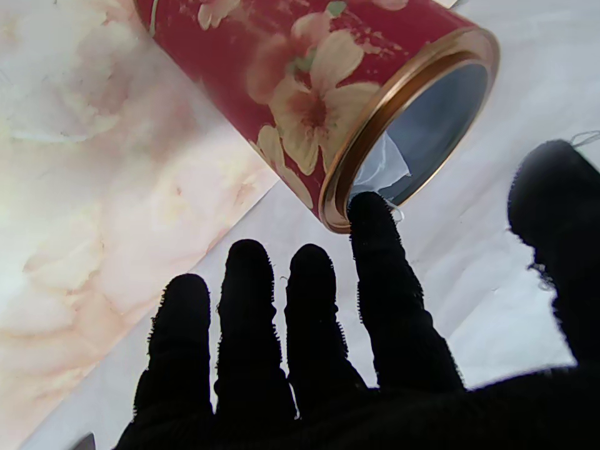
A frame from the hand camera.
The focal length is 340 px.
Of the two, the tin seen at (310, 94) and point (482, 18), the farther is point (482, 18).
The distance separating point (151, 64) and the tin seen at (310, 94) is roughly 155 millimetres.
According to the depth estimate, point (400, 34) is 106 millimetres from the camera.
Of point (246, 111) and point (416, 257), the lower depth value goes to point (246, 111).
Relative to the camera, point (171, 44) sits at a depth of 176 millimetres.
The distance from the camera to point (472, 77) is 130 millimetres.
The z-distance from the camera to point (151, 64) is 224 millimetres.
